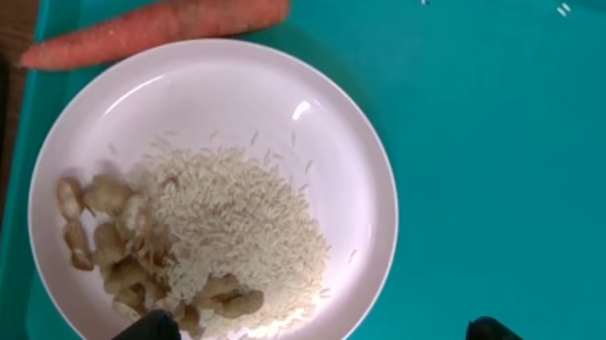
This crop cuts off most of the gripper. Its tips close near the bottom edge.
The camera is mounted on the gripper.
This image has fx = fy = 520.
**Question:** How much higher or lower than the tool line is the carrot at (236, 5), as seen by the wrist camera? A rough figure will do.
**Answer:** up by 3 cm

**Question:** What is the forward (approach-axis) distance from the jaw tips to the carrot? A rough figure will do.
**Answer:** 17 cm

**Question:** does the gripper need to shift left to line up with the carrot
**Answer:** yes

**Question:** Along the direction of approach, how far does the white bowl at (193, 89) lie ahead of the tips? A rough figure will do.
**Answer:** 18 cm

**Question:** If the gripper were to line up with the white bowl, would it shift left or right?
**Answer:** left

